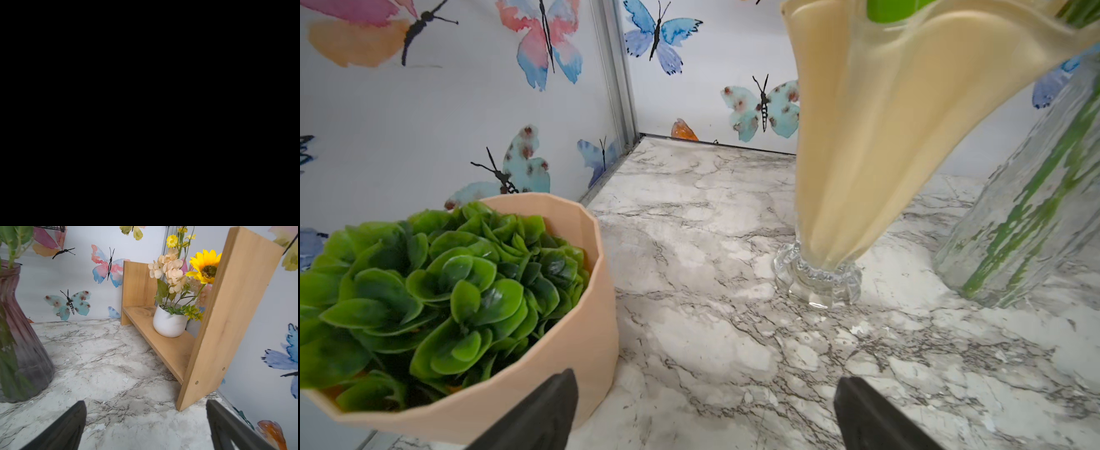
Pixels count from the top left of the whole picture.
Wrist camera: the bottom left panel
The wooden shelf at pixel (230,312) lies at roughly 0.213 m from the camera.
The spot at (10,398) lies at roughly 0.208 m from the camera.
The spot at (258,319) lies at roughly 0.302 m from the camera.
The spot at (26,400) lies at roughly 0.225 m from the camera.
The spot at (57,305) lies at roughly 0.442 m from the camera.
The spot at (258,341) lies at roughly 0.310 m from the camera.
